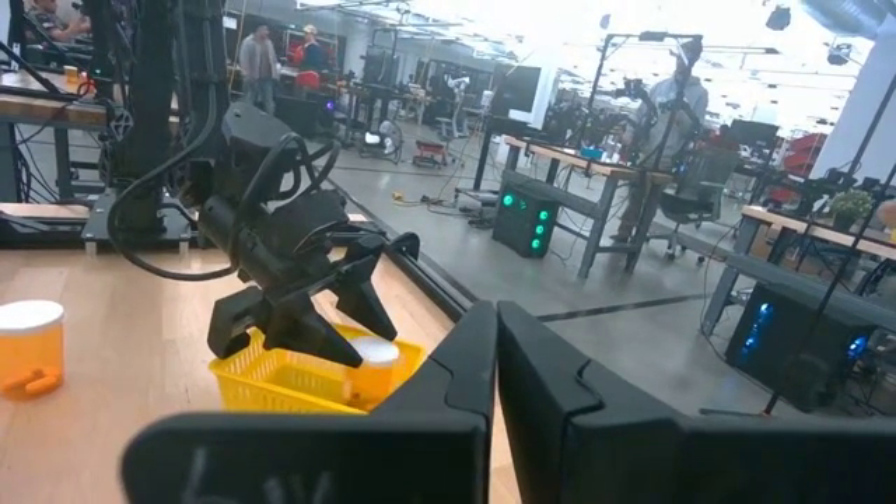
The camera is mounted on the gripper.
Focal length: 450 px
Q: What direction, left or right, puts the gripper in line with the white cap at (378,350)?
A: left
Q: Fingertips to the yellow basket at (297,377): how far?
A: around 375 mm
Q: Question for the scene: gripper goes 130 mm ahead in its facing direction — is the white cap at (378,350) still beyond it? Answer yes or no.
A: yes
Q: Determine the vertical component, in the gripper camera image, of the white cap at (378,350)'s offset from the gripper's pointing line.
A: down 163 mm
